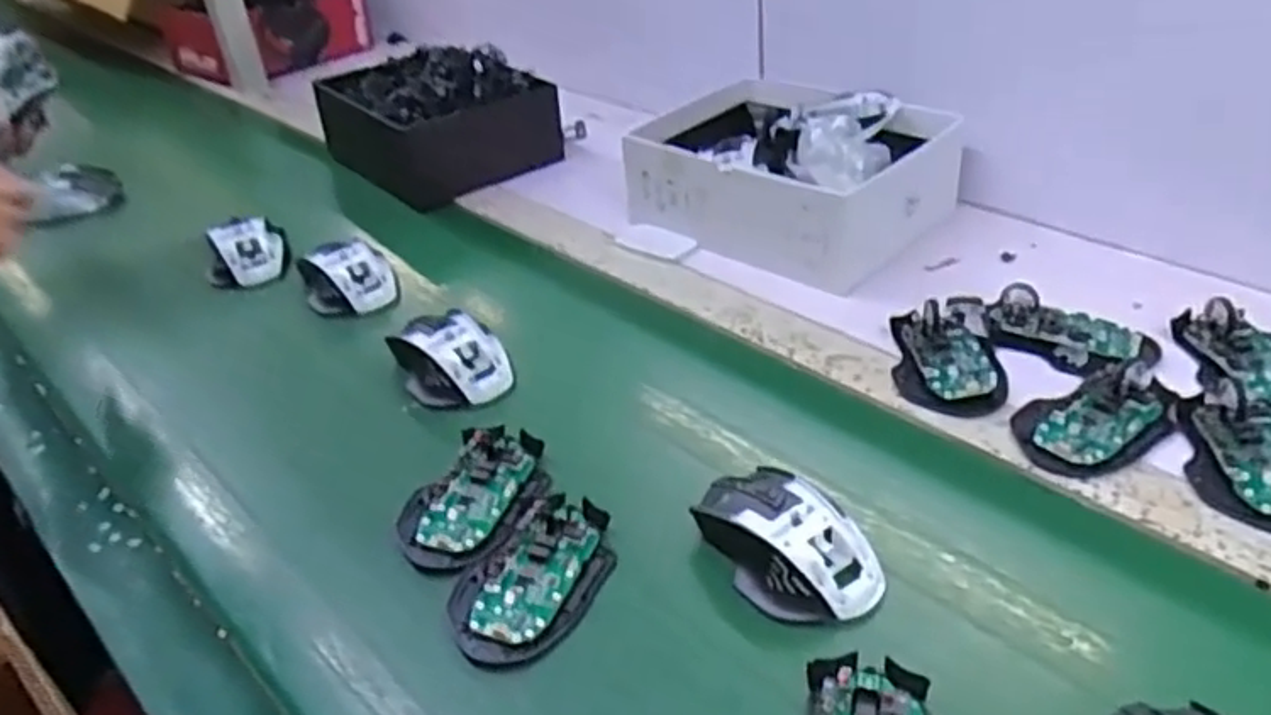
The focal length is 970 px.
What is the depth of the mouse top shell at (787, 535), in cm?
53.6
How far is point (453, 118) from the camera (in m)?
1.006
